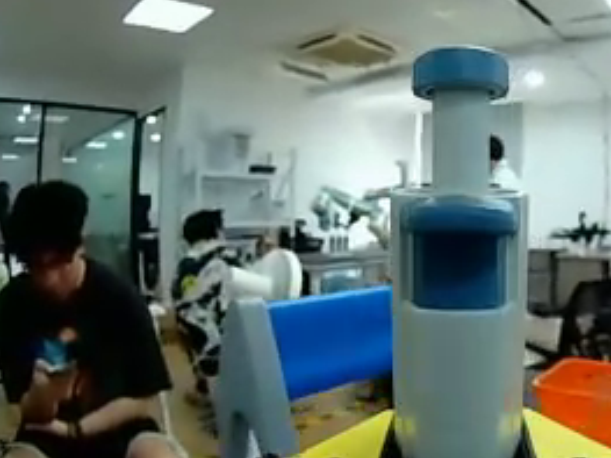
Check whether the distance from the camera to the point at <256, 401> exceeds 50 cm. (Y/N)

N.

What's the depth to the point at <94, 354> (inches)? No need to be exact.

Maybe 48 in.

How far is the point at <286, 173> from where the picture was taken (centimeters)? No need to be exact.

550 cm.

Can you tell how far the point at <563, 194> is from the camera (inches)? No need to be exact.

The depth is 196 in.

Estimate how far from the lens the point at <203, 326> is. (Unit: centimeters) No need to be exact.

227 cm.

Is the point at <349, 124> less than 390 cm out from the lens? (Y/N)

N.

